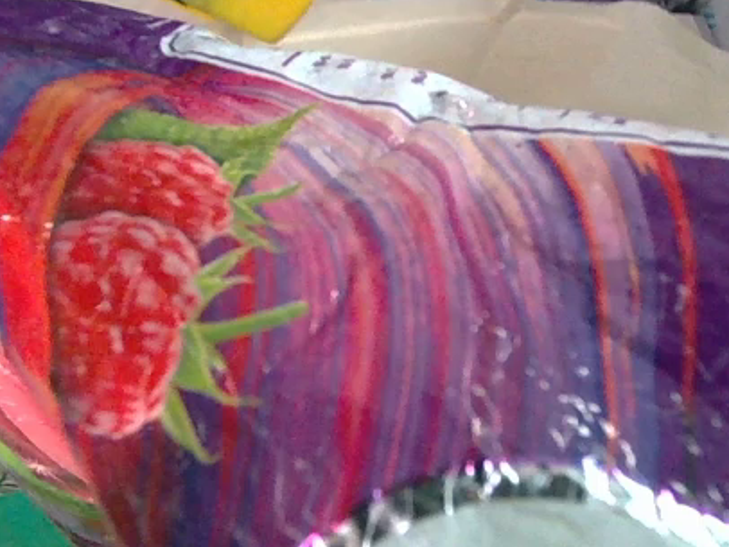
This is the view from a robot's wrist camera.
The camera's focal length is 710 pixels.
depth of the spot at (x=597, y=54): 18.8 cm
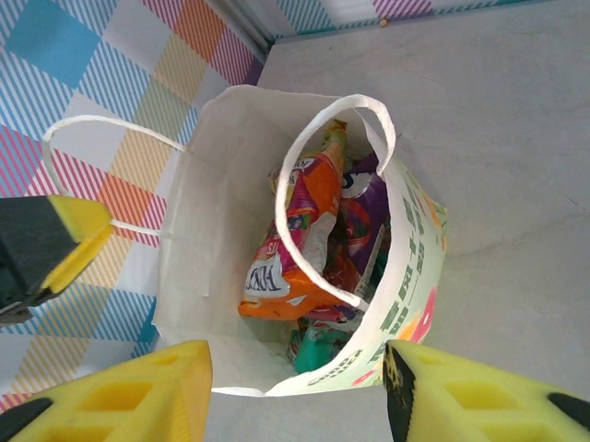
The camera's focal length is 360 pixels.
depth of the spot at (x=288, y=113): 30.3 cm
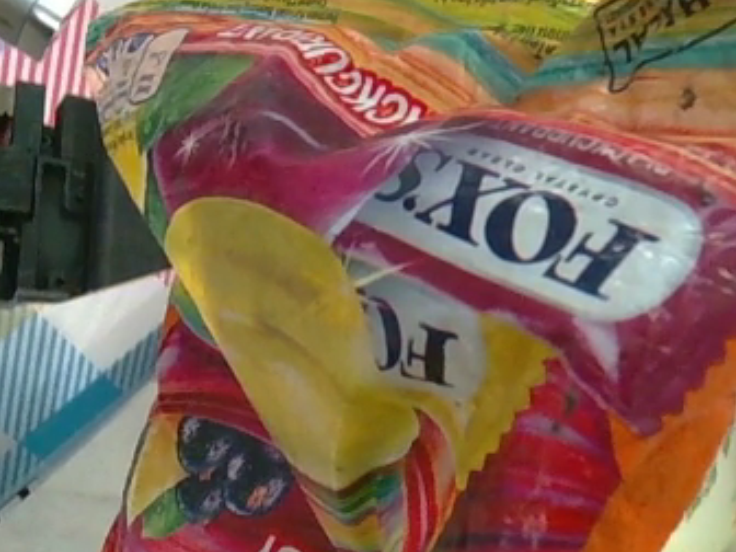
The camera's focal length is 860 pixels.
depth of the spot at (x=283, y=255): 7.8 cm
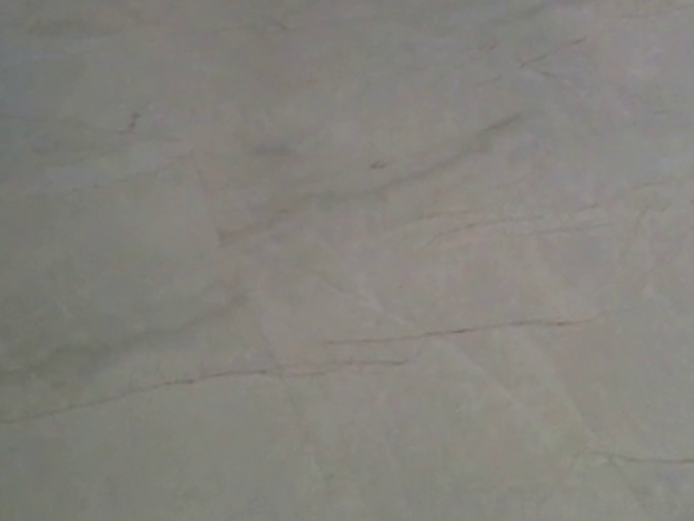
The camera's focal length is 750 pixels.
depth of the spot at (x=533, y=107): 22.0 cm
